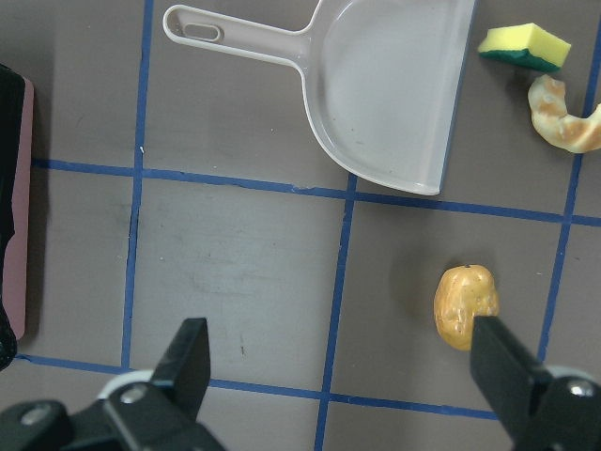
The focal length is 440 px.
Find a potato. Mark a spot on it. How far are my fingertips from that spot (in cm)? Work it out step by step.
Where the fingertips would meet: at (339, 330), depth ≈ 15.9 cm
Potato: at (466, 304), depth ≈ 43.9 cm
Ahead = object depth - fingertip depth = 43.9 - 15.9 = 28.0 cm
Right of the fingertips ≈ 14.6 cm
Down from the fingertips ≈ 4.2 cm
Distance = √(ahead² + right² + down²) = √(28.0² + 14.6² + 4.2²) = 31.9 cm
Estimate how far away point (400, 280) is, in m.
0.49
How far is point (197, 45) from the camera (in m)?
0.47
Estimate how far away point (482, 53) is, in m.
0.46
